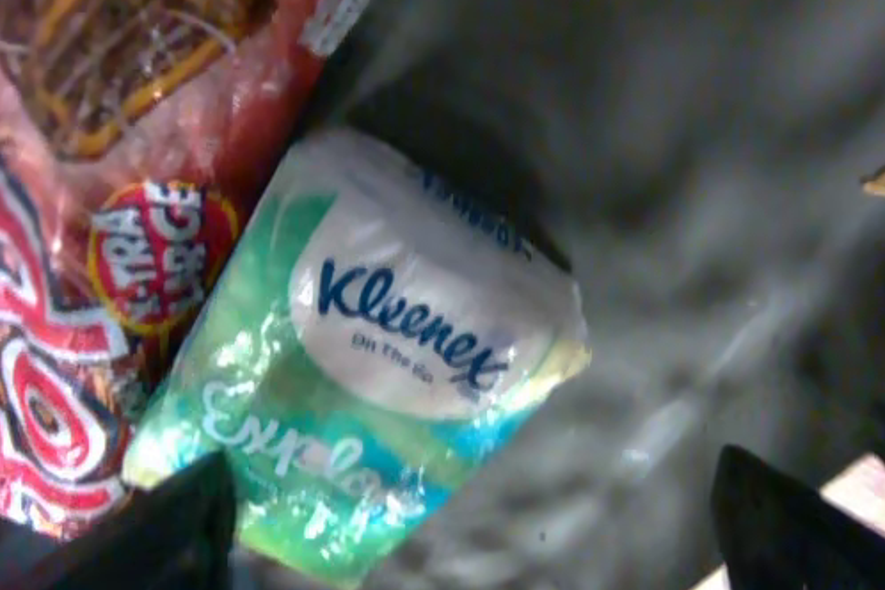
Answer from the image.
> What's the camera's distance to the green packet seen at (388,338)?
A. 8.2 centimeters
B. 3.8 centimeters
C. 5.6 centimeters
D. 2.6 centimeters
A
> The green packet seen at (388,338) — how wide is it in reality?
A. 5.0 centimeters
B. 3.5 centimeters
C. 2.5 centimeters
A
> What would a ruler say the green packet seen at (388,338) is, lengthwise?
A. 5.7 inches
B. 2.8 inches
B
